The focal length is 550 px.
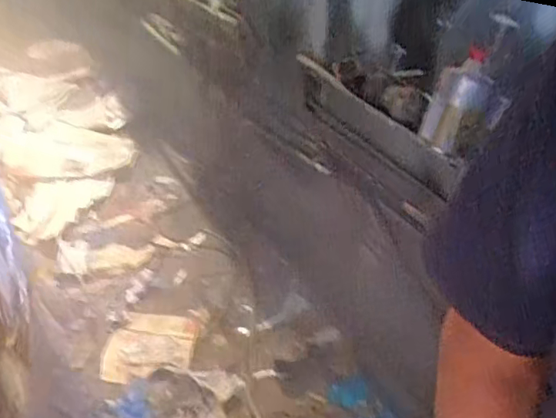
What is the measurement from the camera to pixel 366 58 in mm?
1286

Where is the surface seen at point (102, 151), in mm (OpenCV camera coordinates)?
(-816, -267, 2541)

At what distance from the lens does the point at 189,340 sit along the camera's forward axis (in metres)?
1.73

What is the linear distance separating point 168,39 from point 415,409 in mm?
1804

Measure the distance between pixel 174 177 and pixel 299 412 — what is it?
3.814 feet

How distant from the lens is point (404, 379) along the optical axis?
1447mm

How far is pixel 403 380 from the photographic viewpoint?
144.7 centimetres

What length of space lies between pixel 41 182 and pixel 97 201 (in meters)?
0.26

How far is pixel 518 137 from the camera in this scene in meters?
1.09

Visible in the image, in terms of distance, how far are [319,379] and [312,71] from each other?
89.6 cm

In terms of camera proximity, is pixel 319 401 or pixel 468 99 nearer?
pixel 468 99

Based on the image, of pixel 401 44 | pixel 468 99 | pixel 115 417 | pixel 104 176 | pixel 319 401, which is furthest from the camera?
pixel 104 176

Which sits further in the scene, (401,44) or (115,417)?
(115,417)

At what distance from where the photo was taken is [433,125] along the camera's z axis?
1.09 meters

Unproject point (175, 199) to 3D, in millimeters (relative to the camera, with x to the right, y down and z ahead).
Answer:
(-415, -39, 2205)

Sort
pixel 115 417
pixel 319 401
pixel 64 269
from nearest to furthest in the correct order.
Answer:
pixel 115 417 < pixel 319 401 < pixel 64 269

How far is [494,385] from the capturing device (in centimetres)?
45.1

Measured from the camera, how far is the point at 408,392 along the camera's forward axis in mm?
1425

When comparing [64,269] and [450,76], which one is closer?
[450,76]

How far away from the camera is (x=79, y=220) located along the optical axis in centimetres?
207.6

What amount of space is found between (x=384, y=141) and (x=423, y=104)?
117 mm

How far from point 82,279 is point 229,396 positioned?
67.3 cm

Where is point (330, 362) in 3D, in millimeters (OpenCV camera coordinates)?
(157, 454, 1619)
